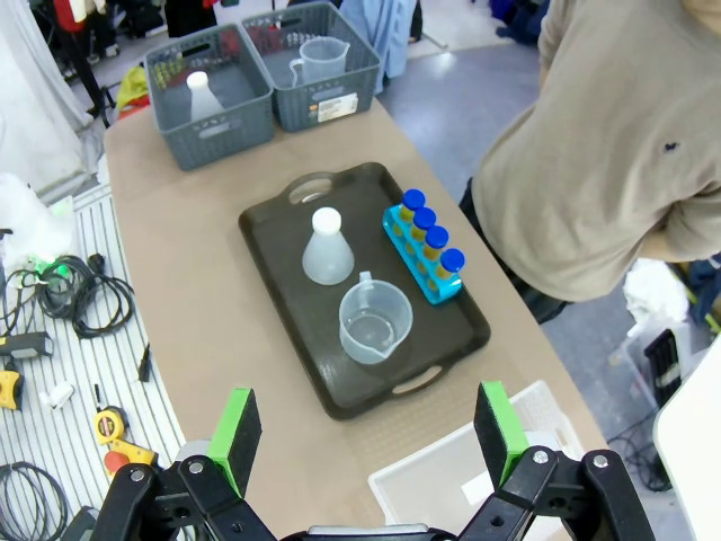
Input: Please report the distance between the lens and the point at (303,441). [meters]
Output: The depth is 0.562 meters.
Input: What's the camera's distance to the point at (247,339) in meters?
Output: 0.619 meters or so.
Input: I want to know how far the point at (667,358) is from the camera. [meters]
Output: The point at (667,358) sits about 1.358 meters away.
Input: What's the z-distance of the point at (593,221) from the camera in meters?
Output: Roughly 0.548 meters from the viewpoint.
